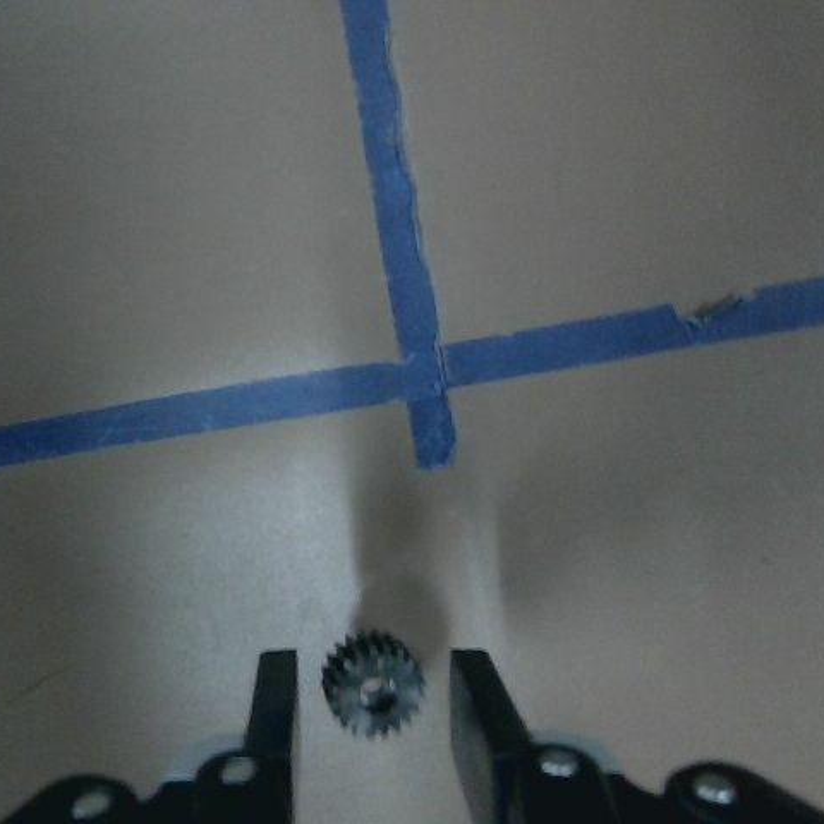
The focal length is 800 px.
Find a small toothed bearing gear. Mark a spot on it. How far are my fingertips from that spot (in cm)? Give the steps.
Where the fingertips would meet: at (372, 699), depth ≈ 16.0 cm
Small toothed bearing gear: at (371, 692), depth ≈ 19.1 cm
Ahead = object depth − fingertip depth = 19.1 − 16.0 = 3.1 cm
Right of the fingertips ≈ 0.2 cm
Down from the fingertips ≈ 0.9 cm
Straight-line distance = √(ahead² + right² + down²) = √(3.1² + 0.2² + 0.9²) = 3.2 cm
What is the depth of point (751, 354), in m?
0.172
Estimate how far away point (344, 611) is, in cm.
19.4
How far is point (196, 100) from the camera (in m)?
0.183
